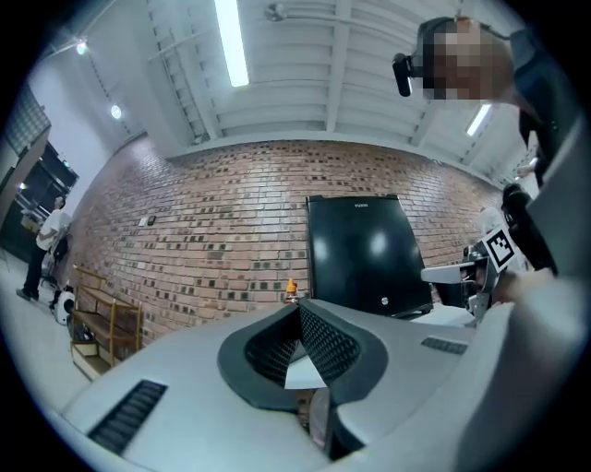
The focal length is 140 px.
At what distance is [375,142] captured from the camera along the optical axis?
1.474 meters

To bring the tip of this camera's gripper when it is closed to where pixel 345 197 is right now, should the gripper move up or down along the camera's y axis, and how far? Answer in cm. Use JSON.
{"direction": "up", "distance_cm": 19.4}

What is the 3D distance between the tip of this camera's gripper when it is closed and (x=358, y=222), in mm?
424

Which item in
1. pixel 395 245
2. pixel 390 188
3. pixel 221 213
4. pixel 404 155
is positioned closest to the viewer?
pixel 395 245

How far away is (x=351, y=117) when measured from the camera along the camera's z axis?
4.863 feet

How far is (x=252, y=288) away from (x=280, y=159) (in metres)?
1.138

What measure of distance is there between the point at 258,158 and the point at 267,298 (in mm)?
1253

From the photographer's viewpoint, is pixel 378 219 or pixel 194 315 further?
pixel 194 315

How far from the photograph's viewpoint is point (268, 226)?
2.993ft

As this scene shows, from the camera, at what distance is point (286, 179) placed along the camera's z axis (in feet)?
3.664

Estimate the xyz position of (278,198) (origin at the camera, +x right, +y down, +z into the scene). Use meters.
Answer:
(-0.146, -0.264, 1.019)

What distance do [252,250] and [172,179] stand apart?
4.395ft

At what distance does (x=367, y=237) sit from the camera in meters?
0.443

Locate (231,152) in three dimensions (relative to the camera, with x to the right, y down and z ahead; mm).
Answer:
(-731, -894, 1319)

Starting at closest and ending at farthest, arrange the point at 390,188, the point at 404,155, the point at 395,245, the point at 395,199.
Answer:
the point at 395,245 < the point at 395,199 < the point at 390,188 < the point at 404,155

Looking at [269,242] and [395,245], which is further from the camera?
[269,242]

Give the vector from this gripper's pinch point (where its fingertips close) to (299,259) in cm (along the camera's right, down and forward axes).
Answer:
(0.2, 10.0, 70.5)

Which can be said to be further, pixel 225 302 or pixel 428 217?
pixel 428 217

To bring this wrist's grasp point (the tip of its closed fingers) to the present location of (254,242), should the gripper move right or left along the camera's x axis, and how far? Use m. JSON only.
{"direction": "left", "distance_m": 0.284}

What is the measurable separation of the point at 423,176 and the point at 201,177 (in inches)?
94.77

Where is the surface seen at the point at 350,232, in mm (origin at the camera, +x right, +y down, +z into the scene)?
(177, -3, 454)

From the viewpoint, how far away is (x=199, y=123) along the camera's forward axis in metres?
1.378

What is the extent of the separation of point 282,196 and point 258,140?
0.956m

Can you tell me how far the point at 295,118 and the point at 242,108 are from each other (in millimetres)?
698

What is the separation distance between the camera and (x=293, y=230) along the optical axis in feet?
2.962

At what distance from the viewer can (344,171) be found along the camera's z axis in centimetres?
117.7

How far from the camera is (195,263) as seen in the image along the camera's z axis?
78.5cm
